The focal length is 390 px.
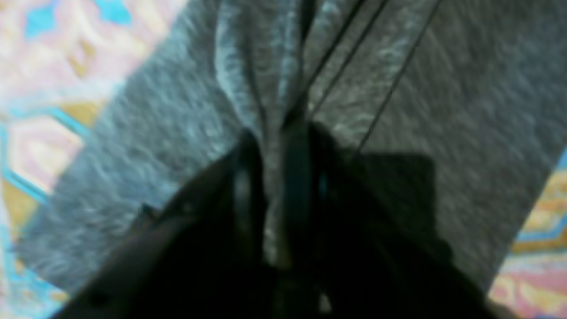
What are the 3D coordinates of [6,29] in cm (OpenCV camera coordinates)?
(-11.3, -5.3, 16.1)

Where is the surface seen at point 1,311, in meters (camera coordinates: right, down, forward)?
(-0.117, 0.063, 0.161)

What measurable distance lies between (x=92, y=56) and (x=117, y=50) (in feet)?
0.04

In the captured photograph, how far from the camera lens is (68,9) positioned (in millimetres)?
157

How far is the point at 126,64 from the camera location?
0.15m

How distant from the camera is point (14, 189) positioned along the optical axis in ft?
0.52

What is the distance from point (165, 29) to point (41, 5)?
2.14 inches

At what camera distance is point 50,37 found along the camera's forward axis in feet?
0.52

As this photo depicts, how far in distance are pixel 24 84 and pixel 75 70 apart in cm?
2.3

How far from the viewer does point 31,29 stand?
159mm

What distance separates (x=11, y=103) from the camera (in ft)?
0.53

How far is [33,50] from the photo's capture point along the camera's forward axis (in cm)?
15.9

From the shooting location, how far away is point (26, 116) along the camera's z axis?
15.9 centimetres

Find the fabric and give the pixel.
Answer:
(428, 53)
